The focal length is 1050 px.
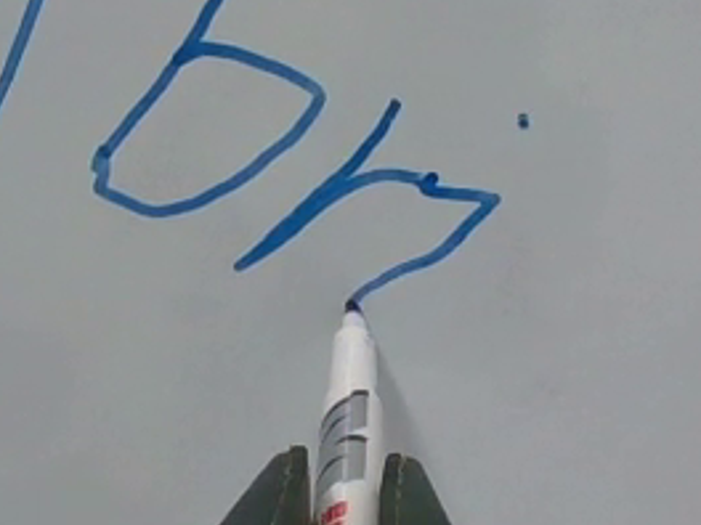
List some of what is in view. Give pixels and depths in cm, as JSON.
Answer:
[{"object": "marker", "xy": [341, 404], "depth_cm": 16.3}]

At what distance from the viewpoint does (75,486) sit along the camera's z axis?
0.220 m

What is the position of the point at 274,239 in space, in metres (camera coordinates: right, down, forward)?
(-0.015, -0.004, 0.205)

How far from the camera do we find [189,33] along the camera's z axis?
0.649 ft

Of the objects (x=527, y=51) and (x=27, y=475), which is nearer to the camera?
(x=527, y=51)

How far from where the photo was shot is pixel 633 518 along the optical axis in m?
0.211

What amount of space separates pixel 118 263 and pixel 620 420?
0.105 metres

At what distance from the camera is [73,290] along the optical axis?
0.211 metres

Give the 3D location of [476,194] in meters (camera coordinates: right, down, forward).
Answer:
(0.024, -0.013, 0.199)

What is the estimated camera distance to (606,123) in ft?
0.633

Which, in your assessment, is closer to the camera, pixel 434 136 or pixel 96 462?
pixel 434 136

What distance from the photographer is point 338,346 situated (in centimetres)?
18.9

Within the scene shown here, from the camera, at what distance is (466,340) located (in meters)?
0.206

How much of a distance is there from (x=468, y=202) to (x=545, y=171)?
0.016m

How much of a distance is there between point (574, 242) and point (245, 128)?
0.066 meters

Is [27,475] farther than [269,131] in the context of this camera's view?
Yes

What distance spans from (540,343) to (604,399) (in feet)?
0.057

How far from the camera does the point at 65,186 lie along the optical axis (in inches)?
8.14
